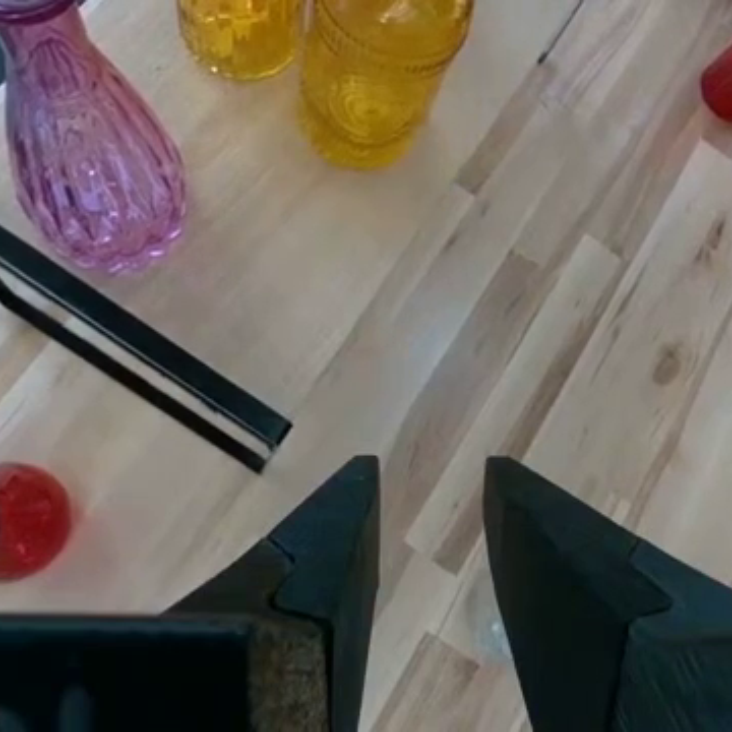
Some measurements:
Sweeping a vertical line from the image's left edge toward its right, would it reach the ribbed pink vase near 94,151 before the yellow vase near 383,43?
Yes
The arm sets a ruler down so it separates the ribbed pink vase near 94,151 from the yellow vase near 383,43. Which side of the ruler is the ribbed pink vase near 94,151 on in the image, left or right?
Left
